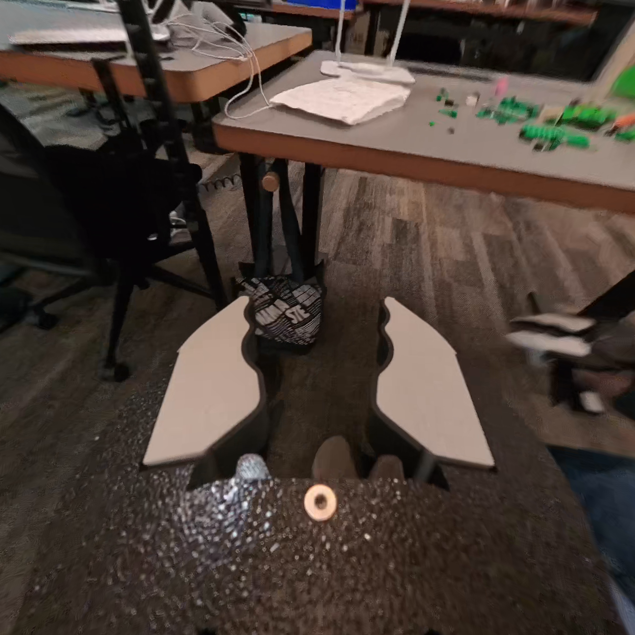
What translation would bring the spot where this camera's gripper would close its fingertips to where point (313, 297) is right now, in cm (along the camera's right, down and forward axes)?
(-0.9, -3.8, 47.1)

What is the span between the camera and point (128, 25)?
9.26 inches

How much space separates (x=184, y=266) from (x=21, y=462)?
2.561ft

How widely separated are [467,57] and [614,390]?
207.3cm

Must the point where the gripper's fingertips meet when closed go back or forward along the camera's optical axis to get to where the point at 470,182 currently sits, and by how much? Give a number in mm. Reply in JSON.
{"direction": "forward", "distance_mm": 202}

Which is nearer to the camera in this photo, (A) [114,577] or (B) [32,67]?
(A) [114,577]

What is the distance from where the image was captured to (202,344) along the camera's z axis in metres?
0.09

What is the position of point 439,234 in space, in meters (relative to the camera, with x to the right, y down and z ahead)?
(0.683, -0.467, 1.496)

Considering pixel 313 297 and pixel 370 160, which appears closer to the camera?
pixel 370 160

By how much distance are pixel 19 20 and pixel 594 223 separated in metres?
2.57

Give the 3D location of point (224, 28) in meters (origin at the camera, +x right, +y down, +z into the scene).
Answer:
(-0.175, -0.543, 0.502)

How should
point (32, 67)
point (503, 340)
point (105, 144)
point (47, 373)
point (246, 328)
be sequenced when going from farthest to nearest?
point (503, 340), point (47, 373), point (105, 144), point (32, 67), point (246, 328)

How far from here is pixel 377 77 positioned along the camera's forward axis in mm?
613

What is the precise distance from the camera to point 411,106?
483mm

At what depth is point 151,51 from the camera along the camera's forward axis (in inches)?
10.07

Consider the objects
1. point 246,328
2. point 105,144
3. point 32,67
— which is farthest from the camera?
point 105,144

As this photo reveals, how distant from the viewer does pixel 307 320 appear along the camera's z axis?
2.186ft

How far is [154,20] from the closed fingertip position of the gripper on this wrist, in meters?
0.60

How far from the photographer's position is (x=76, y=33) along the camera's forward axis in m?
0.38

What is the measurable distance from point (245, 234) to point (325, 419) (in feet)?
3.23

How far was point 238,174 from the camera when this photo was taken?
1.78 metres

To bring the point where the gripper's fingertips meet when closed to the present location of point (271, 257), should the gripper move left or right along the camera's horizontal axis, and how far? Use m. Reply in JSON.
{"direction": "left", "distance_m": 0.103}

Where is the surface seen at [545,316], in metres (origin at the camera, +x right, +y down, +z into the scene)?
(0.354, -0.002, 0.414)

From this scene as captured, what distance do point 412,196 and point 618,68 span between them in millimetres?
3324

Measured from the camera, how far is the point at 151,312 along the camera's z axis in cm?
99.2

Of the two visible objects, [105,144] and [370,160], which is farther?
[105,144]

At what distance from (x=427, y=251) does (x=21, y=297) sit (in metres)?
1.71
